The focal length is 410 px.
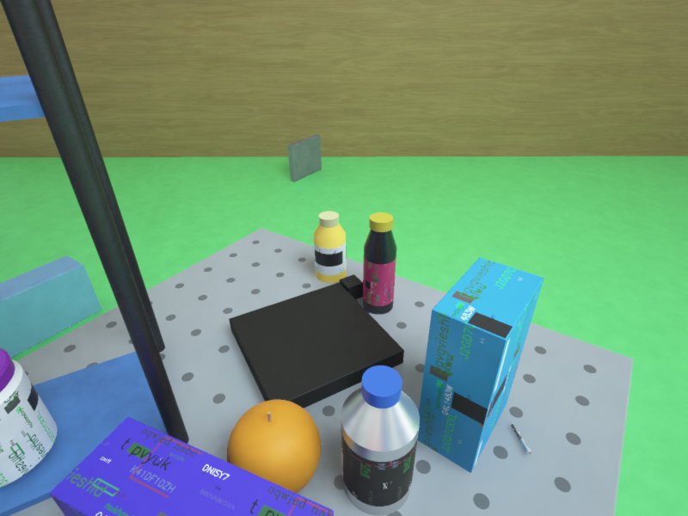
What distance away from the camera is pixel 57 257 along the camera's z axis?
196.1 cm

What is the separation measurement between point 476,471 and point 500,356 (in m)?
0.150

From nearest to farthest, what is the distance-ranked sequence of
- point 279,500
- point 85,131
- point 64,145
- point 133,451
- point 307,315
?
1. point 64,145
2. point 279,500
3. point 133,451
4. point 85,131
5. point 307,315

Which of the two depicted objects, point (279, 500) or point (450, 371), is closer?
point (279, 500)

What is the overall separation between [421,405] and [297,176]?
2.520m

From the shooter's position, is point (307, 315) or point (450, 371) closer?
point (450, 371)

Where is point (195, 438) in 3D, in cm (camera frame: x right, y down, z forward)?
(-15.0, 18.2, 41.1)

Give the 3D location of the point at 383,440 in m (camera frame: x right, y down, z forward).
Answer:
(0.029, 0.134, 0.299)

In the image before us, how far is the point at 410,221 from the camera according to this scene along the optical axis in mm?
2242

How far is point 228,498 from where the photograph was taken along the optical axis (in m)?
0.289

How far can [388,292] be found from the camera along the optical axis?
55.7 centimetres

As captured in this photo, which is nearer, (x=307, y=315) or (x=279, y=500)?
(x=279, y=500)

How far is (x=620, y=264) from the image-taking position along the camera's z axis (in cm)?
184.7

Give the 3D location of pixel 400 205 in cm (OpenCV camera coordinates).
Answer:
(33.5, -31.0, 241.8)

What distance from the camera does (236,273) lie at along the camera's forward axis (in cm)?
66.5

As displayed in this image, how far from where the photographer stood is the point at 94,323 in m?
0.564

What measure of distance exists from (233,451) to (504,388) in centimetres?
24.7

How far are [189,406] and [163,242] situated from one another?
1.816 m

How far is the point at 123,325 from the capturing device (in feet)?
1.836

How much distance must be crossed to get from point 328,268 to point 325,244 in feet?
0.140

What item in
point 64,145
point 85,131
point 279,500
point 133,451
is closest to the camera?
point 64,145

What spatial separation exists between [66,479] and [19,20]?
0.305 metres

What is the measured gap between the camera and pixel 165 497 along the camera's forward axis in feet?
0.953
